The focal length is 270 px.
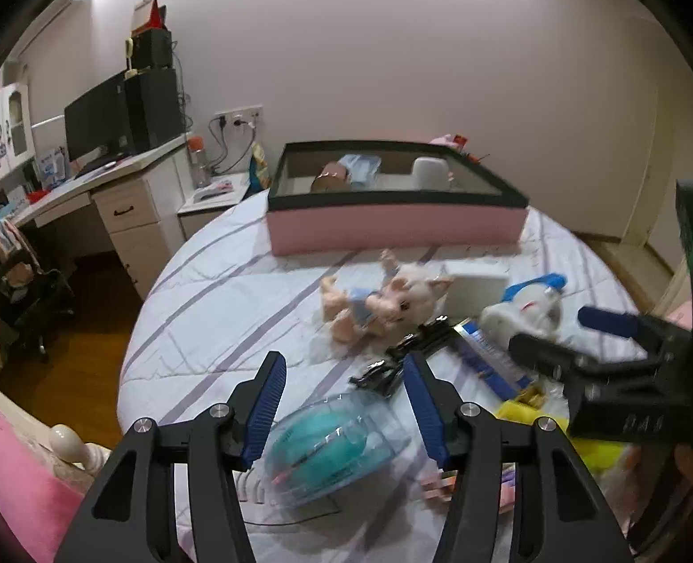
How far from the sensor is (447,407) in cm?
7.5

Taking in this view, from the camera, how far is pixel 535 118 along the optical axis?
1.168 meters

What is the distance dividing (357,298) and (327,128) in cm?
128.7

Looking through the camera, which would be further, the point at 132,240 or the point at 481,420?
the point at 132,240

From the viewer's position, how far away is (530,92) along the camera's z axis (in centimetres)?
105.6

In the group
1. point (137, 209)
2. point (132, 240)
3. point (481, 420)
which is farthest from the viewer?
point (132, 240)

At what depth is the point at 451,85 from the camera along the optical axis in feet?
3.514

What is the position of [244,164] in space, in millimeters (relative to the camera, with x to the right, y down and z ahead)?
(-520, -598, 1241)

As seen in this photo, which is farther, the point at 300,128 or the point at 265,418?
the point at 300,128

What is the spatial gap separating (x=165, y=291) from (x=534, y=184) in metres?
2.037

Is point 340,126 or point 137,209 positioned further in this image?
point 340,126

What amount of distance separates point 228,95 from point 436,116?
105.1cm

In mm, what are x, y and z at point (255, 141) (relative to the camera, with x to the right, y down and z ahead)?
(-433, -671, 1135)

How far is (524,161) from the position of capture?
1.363m

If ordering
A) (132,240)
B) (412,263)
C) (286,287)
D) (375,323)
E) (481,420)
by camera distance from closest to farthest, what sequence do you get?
(481,420), (375,323), (286,287), (412,263), (132,240)

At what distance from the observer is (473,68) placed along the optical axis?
0.998m

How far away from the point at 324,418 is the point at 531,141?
1.918 metres

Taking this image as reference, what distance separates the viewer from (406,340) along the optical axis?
16.8cm

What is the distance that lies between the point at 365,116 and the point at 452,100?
48.8 centimetres

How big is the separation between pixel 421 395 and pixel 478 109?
5.302 ft

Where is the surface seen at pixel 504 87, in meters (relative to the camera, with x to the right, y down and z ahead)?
(0.895, -1.098, 1.055)

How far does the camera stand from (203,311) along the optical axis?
193mm

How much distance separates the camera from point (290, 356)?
16.7 centimetres
